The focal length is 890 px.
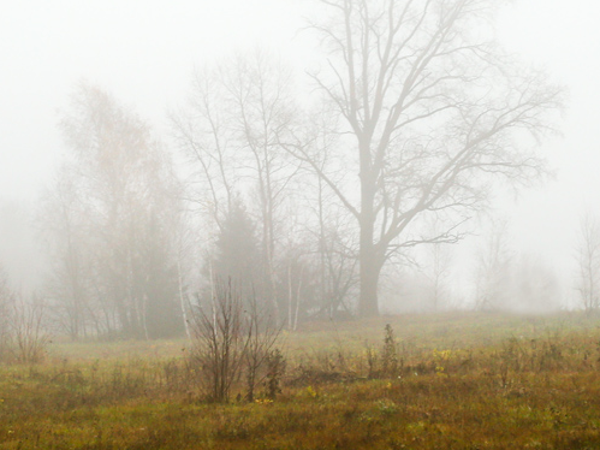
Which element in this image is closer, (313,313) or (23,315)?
(23,315)

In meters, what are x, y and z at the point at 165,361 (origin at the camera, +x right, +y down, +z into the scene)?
(-4.13, 4.19, 26.98)

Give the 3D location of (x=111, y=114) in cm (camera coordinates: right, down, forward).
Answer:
(-984, -565, 4599)

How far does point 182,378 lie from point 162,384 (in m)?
0.68

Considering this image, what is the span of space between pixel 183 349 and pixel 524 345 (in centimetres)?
1102

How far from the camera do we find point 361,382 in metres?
20.3

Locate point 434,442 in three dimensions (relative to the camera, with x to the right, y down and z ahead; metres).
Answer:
(2.01, 3.28, 13.42)

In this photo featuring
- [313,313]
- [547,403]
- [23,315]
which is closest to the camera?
[547,403]

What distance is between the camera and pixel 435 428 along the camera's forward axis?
47.3 feet

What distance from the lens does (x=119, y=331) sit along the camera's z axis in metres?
46.3

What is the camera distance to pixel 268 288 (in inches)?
1776

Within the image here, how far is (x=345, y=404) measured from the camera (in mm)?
17106

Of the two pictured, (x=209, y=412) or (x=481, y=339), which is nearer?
(x=209, y=412)

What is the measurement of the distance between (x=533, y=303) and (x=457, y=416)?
58.9m

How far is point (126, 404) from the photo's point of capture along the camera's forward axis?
18216mm

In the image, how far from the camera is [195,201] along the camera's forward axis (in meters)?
43.1

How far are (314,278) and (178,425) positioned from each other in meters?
29.9

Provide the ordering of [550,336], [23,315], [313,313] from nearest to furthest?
1. [550,336]
2. [23,315]
3. [313,313]

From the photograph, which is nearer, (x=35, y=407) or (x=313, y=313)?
(x=35, y=407)

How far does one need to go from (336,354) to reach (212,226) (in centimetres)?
2024

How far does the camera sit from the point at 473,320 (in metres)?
37.8

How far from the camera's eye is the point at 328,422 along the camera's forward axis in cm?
1535

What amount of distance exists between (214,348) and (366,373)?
486cm
